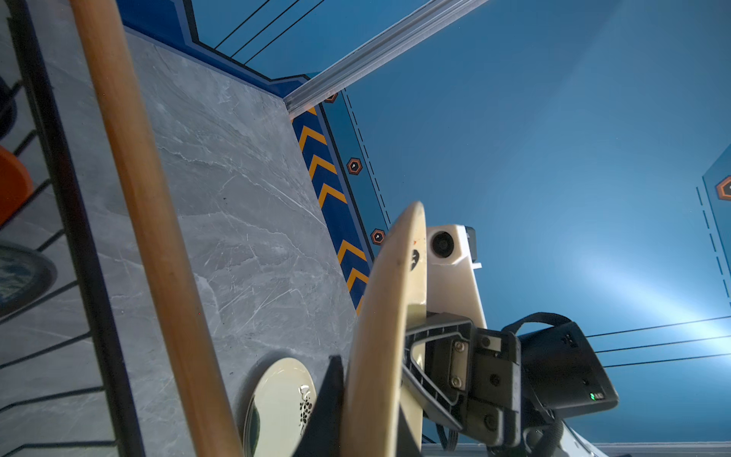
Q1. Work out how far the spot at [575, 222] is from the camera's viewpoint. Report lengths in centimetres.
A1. The depth is 56.3 centimetres.

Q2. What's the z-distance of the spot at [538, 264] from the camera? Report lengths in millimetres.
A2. Somewhere near 599 millimetres.

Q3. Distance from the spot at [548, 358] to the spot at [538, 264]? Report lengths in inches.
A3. Best guess: 18.4 inches.

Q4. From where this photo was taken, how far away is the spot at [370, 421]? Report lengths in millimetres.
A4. Close to 61 millimetres.

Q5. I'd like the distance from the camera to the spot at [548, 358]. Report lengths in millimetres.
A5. It's about 216 millimetres away.

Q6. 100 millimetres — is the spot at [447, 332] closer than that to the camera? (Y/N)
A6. N

